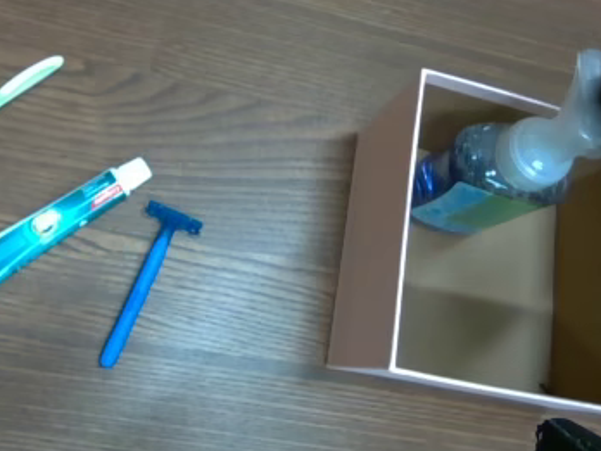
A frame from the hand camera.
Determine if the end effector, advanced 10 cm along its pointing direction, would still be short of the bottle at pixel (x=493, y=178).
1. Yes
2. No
1. Yes
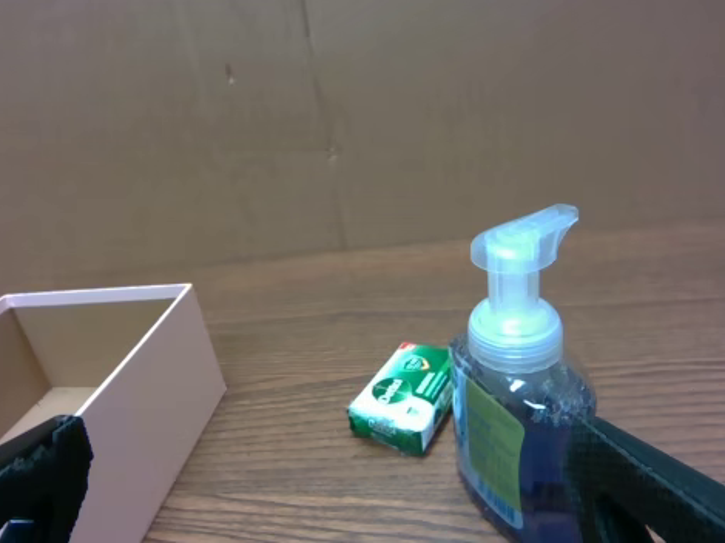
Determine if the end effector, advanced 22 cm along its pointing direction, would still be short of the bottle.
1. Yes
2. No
2. No
